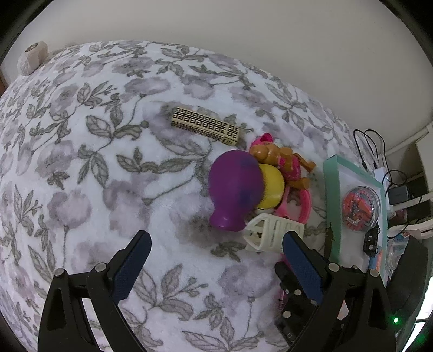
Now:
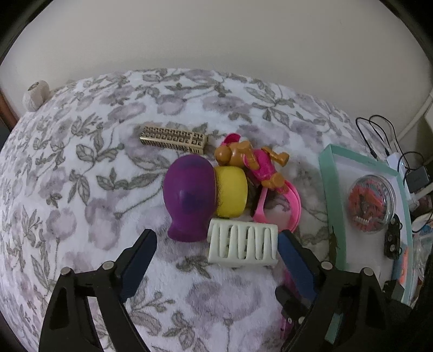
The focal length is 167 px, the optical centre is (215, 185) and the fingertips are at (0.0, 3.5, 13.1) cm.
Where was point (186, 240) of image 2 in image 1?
[229, 228]
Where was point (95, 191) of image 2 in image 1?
[116, 172]
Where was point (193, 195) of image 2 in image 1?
[245, 190]
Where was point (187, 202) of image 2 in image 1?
[239, 195]
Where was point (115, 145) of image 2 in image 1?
[137, 122]
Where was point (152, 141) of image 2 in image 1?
[185, 124]
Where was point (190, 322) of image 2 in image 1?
[220, 303]
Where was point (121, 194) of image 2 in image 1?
[149, 178]
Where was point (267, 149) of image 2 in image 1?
[297, 154]
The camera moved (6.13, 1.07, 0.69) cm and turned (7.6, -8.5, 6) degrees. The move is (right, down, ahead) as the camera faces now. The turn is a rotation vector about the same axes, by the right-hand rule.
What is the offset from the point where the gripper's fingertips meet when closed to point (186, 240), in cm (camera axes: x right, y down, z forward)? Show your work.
Same point in image 1: (229, 228)
Lens distortion: small
Corrected for the turn = (229, 228) rotated by (-7.6, 8.5, -6) degrees = (262, 251)
Shift in x = 262 - 186 = 76 px
Pixels from centre = 262 - 215 = 47 px
Depth = (focal length · move right - pixels from centre · move ahead) / shift = (167 · 6.13 - 47 · 0.69) / 76 = (1023.71 - 32.43) / 76 = 991.28 / 76 = 13.0 cm
Right of the camera ≈ -2.4 cm
Down from the camera ≈ 4.5 cm
From the fingertips = (right, down, depth) - fingertips = (-2.4, 4.5, 13.0) - (0.0, 3.5, 13.1) = (-2.4, 1.0, -0.1) cm
Between the fingers? maybe
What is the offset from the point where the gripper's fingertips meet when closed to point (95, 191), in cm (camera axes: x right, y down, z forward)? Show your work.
Same point in image 1: (116, 172)
Lens distortion: too large to triangulate
Depth by eye ≈ 16.0 cm
Right of the camera ≈ -14.2 cm
Down from the camera ≈ 0.7 cm
From the fingertips = (right, down, depth) - fingertips = (-14.2, 0.7, 16.0) - (0.0, 3.5, 13.1) = (-14.2, -2.8, 2.9) cm
Between the fingers? no
